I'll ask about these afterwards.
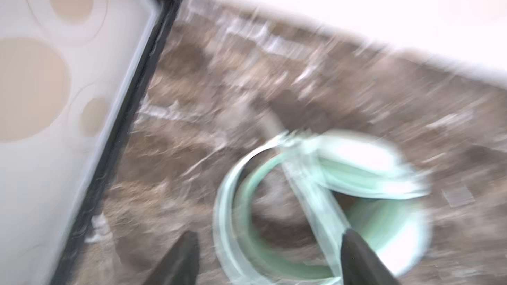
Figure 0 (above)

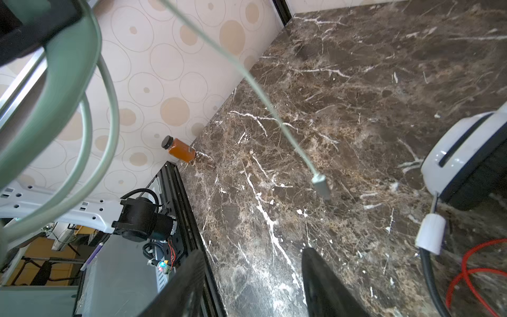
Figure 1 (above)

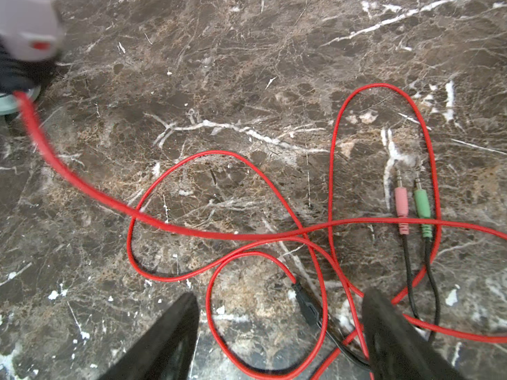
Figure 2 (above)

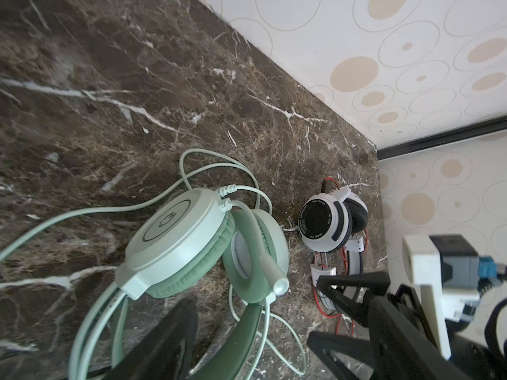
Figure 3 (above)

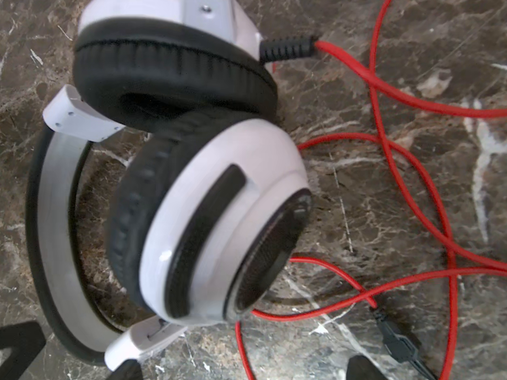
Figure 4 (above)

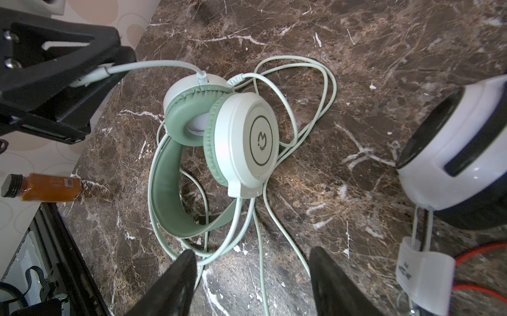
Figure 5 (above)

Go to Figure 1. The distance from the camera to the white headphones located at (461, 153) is 17 cm.
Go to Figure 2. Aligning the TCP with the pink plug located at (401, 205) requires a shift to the right.
